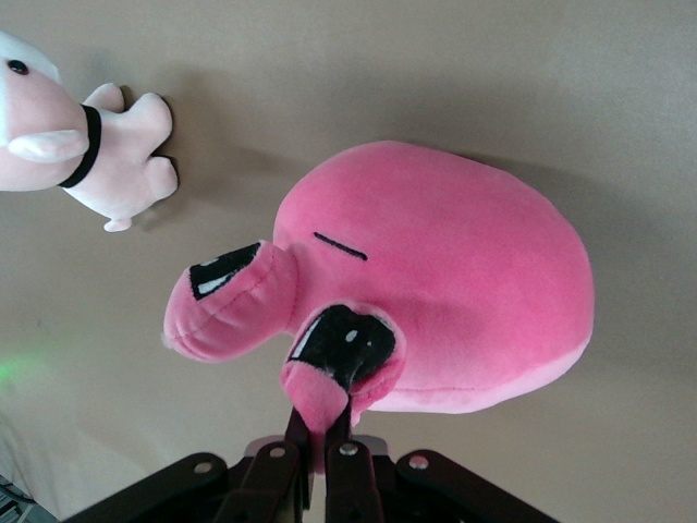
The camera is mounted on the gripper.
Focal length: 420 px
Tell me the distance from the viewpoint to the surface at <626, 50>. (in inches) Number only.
9.3
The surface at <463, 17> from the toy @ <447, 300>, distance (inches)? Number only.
7.7
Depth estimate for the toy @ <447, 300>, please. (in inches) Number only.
7.1
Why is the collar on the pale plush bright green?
It's black, not green.
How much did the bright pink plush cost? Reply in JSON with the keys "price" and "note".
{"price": null, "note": "The price can't be told from the photo."}
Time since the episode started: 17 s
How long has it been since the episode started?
It has been 17 seconds since the episode started.
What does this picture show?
A black gripper is at a bright pink plush toy lying on a plain light surface, with a paler plush wearing a neck band at the upper left.
